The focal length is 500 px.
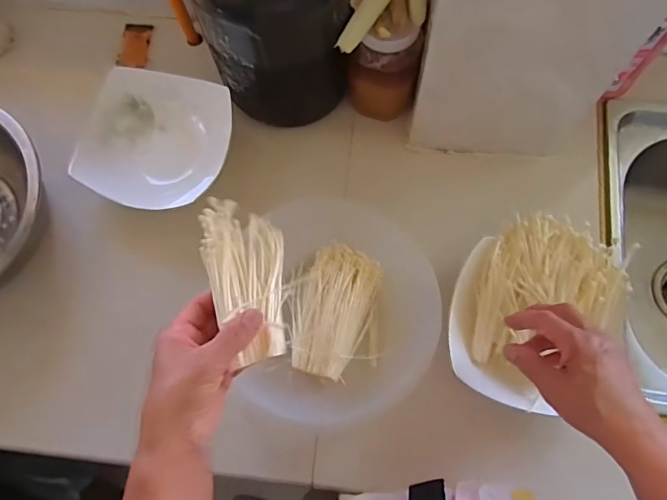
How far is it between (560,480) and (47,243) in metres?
0.71

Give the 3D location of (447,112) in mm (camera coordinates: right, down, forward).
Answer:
(131, -158, 566)

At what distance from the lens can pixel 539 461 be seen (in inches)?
24.50

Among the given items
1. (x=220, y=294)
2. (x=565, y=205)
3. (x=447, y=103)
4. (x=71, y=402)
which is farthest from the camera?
(x=565, y=205)

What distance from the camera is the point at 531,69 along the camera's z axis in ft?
1.59

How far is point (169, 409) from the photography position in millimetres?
361

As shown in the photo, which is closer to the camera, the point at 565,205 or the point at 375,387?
the point at 375,387

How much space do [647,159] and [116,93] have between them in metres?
0.83

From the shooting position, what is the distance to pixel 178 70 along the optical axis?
0.71m

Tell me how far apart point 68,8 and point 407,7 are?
1.690 feet

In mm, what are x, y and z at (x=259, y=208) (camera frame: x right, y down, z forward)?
(-92, -52, 614)

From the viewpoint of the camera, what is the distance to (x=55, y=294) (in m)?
0.64

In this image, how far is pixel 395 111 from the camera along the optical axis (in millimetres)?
618

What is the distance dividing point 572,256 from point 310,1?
0.38 metres

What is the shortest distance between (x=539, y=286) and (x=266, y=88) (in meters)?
0.38

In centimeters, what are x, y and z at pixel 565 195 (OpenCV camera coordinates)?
(32.9, -7.8, 70.3)

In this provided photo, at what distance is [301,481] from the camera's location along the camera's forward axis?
1.771 feet

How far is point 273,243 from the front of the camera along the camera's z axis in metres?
0.45

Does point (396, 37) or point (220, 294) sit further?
point (396, 37)

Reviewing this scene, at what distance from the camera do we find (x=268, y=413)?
0.54 meters

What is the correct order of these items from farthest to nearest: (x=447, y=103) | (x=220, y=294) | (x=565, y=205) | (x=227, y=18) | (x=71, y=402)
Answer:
(x=565, y=205) > (x=71, y=402) > (x=447, y=103) > (x=227, y=18) > (x=220, y=294)

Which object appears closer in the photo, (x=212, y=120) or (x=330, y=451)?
(x=330, y=451)

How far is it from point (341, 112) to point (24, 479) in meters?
0.93
